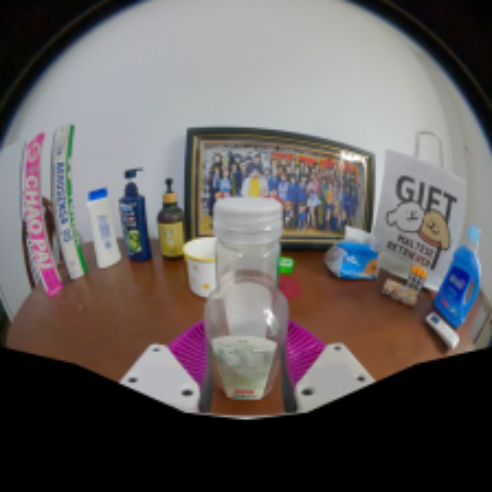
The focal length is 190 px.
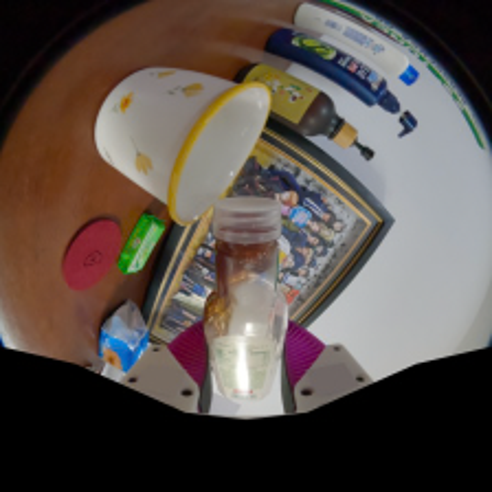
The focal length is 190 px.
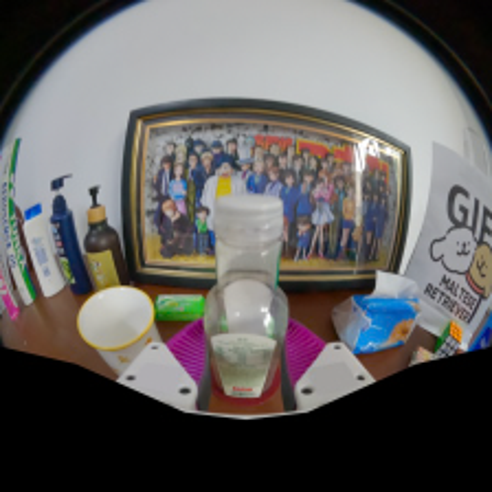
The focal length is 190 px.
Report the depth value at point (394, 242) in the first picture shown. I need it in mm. Depth: 427 mm.
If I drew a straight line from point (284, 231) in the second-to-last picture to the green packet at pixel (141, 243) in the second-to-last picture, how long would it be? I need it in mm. Estimated: 222 mm.
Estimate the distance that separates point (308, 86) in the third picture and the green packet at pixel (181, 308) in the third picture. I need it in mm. Looks like 486 mm.
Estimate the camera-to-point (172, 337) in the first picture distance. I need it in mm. Point (172, 337) in the first picture sits about 250 mm away.
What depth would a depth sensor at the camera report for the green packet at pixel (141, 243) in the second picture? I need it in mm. The green packet at pixel (141, 243) in the second picture sits about 208 mm away.
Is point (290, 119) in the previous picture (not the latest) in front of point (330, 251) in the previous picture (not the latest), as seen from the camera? Yes
